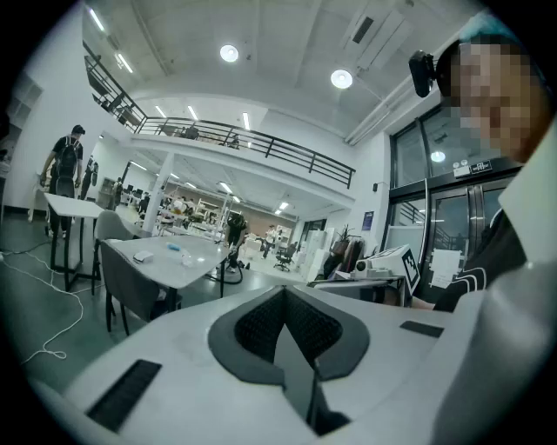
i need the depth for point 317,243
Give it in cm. 388 cm
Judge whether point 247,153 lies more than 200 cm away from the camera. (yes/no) Yes
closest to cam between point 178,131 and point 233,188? Point 178,131
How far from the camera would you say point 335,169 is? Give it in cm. 355 cm
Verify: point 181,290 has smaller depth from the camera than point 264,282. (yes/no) Yes
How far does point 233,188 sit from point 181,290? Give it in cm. 453 cm
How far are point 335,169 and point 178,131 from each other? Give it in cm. 504 cm
